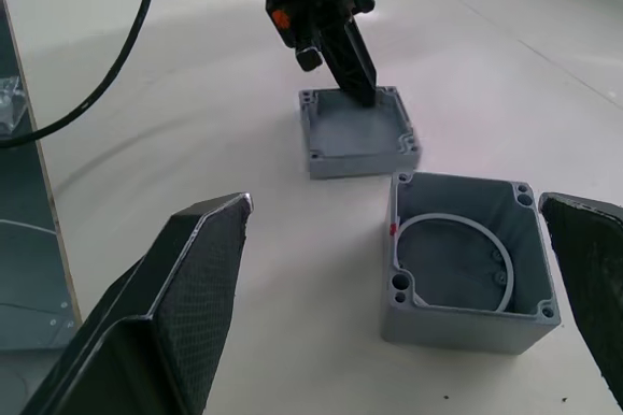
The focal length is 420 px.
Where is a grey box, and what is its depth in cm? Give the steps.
Position in the image: (445, 281)
Opposite edges: (466, 348), (481, 179)
Span in pixels = √((481 − 466)² + (348 − 179)²) = 170 px
Actual span ≈ 8.0 cm
Distance from the camera = focal length × actual span / span in pixels = 420 × 8.0 / 170 = 19.8 cm
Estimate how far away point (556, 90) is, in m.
0.338
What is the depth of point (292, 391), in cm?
17.7
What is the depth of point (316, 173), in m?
0.257
